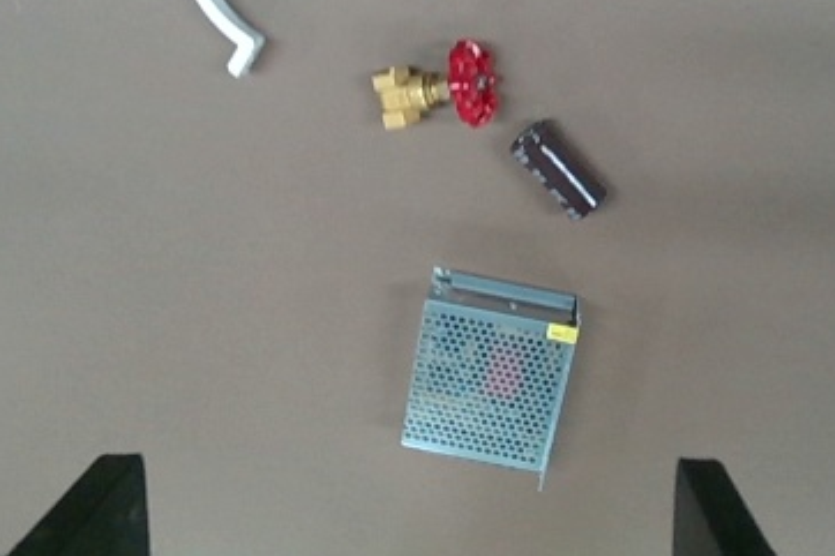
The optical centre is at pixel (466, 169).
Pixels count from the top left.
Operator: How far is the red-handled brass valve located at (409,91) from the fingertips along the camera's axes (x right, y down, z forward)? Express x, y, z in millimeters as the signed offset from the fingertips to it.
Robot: -24, -110, 382
